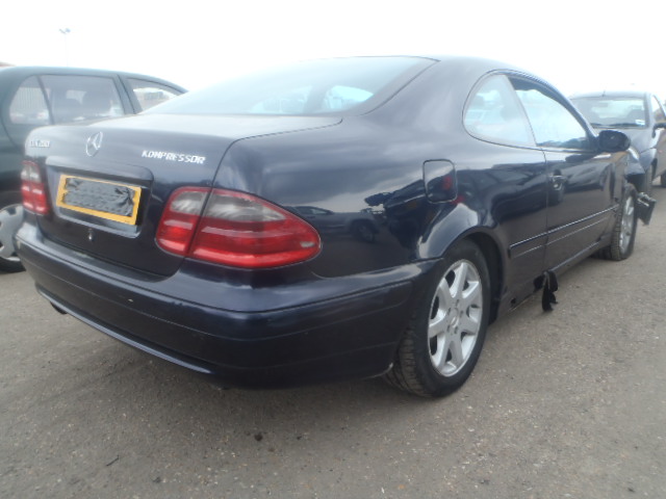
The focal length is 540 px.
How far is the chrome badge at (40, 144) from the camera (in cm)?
204.1
